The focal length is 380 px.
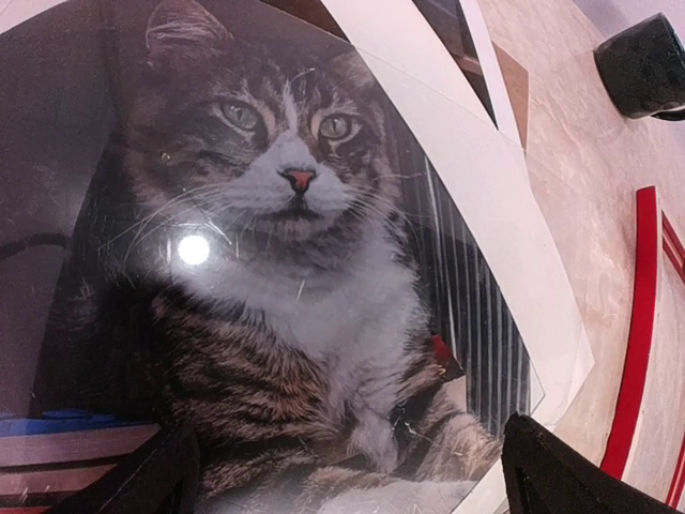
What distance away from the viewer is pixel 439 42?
162 millimetres

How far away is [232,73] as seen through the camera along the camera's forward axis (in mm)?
116

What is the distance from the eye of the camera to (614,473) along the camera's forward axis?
7.47 inches

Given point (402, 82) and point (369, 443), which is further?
point (402, 82)

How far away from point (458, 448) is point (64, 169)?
17.5cm

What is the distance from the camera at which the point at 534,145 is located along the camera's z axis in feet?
0.633

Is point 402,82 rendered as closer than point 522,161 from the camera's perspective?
Yes

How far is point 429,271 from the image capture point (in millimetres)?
141

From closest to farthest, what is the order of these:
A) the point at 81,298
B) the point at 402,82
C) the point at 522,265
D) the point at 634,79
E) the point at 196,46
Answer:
the point at 81,298, the point at 196,46, the point at 402,82, the point at 522,265, the point at 634,79

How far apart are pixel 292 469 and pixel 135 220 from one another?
0.092 metres

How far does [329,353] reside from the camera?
0.392 ft

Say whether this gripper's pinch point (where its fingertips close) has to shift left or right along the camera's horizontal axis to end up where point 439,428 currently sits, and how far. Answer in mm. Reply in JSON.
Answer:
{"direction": "right", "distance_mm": 36}

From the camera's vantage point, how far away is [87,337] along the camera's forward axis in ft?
0.290

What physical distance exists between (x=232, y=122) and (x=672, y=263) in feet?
1.452

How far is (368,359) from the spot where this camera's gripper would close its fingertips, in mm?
36

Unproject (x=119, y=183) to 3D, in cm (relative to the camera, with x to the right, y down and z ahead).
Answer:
(-6.6, -2.2, 9.7)

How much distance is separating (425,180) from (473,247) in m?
0.035

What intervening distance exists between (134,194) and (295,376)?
7.4 centimetres

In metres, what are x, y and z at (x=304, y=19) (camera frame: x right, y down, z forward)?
(-0.016, -0.095, 0.130)

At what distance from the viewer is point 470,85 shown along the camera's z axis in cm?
16.7

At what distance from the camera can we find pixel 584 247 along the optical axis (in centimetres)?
20.5

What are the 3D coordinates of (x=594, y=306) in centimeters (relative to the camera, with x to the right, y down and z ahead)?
(16.1, 3.2, 20.5)

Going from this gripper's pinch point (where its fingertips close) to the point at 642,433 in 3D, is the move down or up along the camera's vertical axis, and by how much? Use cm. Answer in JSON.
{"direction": "down", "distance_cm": 11.0}

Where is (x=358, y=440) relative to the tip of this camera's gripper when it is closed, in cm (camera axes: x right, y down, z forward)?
(0.4, 1.2, 2.6)

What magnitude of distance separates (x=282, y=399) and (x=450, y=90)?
0.148 metres

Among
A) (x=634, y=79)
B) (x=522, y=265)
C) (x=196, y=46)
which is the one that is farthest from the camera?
(x=634, y=79)

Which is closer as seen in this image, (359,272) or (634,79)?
(359,272)
